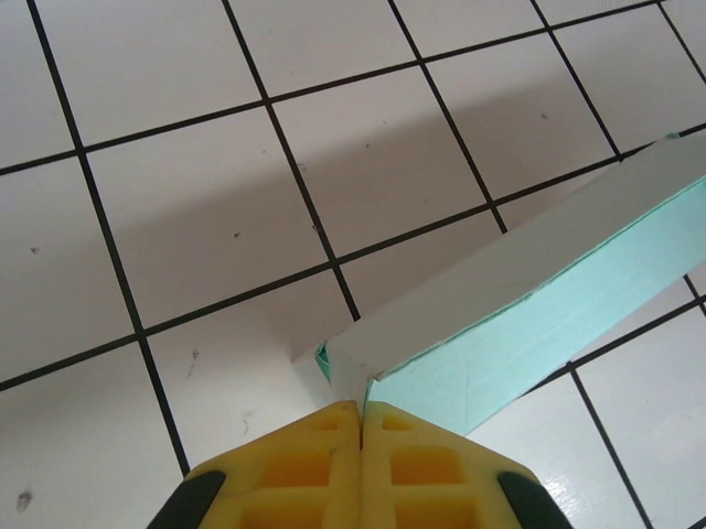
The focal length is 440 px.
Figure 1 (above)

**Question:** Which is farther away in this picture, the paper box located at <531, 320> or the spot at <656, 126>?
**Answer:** spot at <656, 126>

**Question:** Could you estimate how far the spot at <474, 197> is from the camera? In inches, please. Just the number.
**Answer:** 9.9

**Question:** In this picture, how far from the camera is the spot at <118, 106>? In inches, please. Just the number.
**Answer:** 9.0

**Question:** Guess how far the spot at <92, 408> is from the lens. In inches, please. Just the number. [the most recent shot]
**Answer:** 7.6

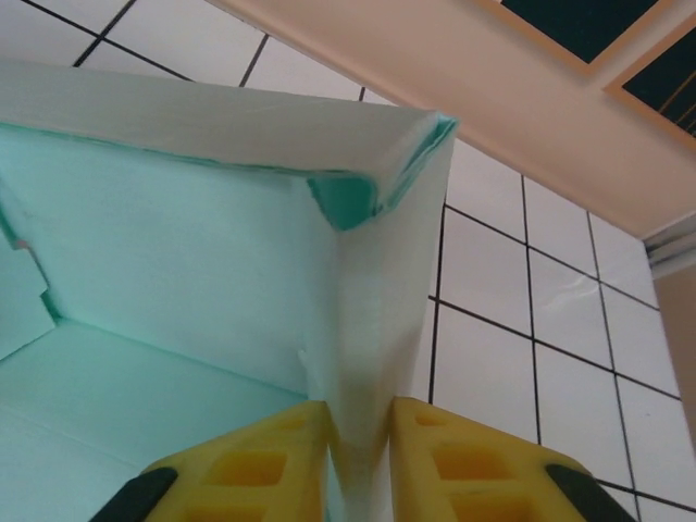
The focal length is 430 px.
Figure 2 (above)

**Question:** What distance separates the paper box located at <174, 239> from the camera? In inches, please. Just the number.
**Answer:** 4.4

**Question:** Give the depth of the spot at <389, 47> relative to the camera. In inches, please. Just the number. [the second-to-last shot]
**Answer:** 10.5

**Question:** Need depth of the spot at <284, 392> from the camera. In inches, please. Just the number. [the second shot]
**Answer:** 5.4

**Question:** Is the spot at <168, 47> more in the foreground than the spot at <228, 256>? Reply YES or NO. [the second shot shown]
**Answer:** NO

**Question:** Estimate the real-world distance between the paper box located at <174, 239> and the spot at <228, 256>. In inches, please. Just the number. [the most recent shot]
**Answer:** 0.6

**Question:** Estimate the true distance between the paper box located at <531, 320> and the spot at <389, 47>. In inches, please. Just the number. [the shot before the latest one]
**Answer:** 8.2

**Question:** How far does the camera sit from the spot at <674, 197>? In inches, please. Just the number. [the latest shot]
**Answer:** 19.8

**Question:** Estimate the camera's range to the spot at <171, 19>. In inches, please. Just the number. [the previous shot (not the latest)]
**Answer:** 9.7

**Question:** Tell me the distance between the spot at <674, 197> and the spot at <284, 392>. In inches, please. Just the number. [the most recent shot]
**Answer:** 22.0

